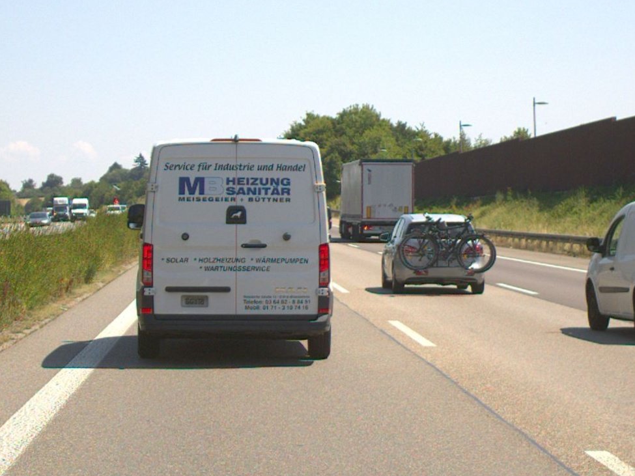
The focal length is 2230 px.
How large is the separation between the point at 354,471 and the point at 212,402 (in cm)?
470

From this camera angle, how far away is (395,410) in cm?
1744

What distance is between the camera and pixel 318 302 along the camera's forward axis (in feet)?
69.8

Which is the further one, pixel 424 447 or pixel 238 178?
pixel 238 178

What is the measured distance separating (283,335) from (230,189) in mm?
1463

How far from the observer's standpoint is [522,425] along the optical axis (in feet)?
53.4

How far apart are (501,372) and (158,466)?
8.88 meters

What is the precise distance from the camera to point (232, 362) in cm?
2288

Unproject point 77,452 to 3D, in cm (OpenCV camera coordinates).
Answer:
(-155, 138, 1435)

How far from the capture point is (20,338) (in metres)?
26.8

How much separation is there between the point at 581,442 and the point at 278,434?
6.86ft

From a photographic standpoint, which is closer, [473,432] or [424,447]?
[424,447]

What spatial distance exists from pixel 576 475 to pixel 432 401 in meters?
5.03

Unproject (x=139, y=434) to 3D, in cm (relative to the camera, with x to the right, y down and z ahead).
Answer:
(-123, 135, 1544)

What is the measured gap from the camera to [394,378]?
20844 mm

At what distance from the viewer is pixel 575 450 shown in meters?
14.7

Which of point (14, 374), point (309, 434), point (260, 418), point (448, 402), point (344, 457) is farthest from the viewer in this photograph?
point (14, 374)

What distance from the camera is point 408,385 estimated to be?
19941 mm

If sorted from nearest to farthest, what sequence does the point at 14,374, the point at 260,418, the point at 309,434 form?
the point at 309,434 < the point at 260,418 < the point at 14,374

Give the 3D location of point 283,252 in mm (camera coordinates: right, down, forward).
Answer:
(-321, 139, 21235)

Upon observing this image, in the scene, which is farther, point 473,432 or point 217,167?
point 217,167

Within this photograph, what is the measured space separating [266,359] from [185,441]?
841 cm

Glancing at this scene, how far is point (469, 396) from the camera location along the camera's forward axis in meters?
19.0
